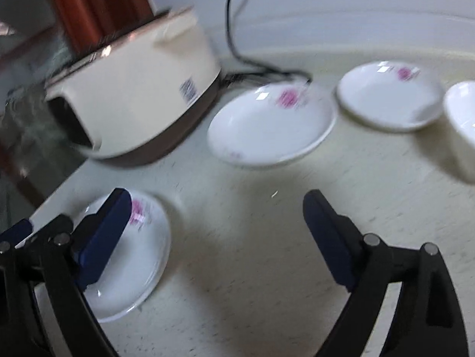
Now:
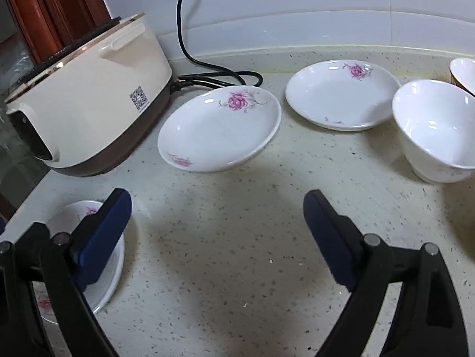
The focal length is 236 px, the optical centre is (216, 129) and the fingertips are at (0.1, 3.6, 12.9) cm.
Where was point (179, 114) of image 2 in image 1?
[230, 108]
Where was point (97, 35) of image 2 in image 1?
[146, 24]
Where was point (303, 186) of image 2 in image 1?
[355, 184]
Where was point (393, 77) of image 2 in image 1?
[439, 80]
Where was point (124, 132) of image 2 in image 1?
[172, 124]
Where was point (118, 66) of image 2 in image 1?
[168, 57]
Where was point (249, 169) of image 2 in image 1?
[302, 166]
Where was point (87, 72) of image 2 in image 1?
[136, 60]
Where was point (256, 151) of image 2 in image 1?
[311, 148]
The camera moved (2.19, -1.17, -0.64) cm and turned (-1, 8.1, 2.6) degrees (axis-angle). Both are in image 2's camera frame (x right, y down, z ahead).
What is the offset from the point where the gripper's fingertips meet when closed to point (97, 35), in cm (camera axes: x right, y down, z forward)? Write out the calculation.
In image 1: (146, 24)
Lens distortion: too large to triangulate
Depth by eye: about 26.1 cm
Right of the camera: about -15.5 cm
Down from the camera: about -12.3 cm
Offset = (right, down, depth) - fingertips = (-15.5, -12.3, 26.1) - (0.1, 3.6, 12.9) = (-15.6, -15.9, 13.2) cm
Between the fingers? no
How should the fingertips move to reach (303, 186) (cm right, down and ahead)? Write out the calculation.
In image 1: (355, 184)
Lens distortion: too large to triangulate
Depth by eye: about 19.9 cm
Right of the camera: about 7.8 cm
Down from the camera: about 5.1 cm
Offset = (right, down, depth) - fingertips = (7.8, 5.1, 19.9) - (0.1, 3.6, 12.9) = (7.7, 1.5, 7.0) cm
Between the fingers? no
